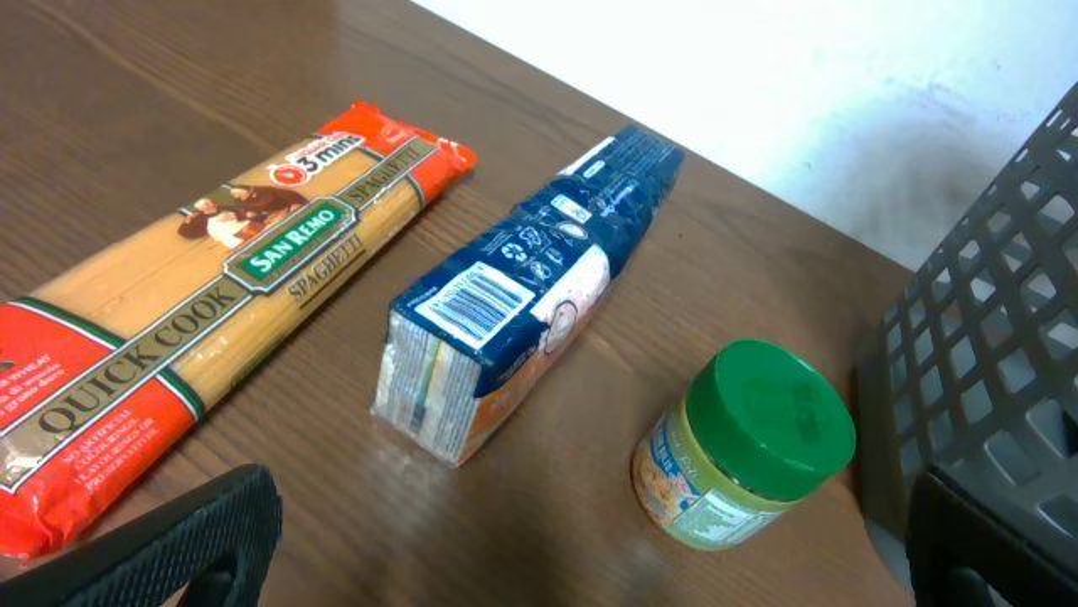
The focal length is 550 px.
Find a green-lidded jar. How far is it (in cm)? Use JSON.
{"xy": [738, 452], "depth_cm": 21.5}
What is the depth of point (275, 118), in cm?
39.2
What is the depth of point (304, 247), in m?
0.271
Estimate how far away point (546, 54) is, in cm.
59.7
